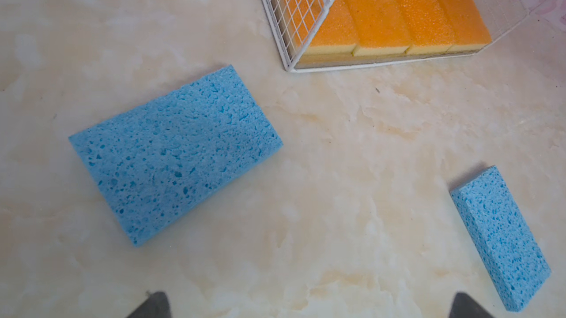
(1) Which of the image's two halves, left or right, should you print if you want the blue sponge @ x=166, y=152 out of the print?
Solution: right
(2) If the image centre were the origin and the x-axis pointed left, would the blue sponge's x value be negative or positive?
Solution: positive
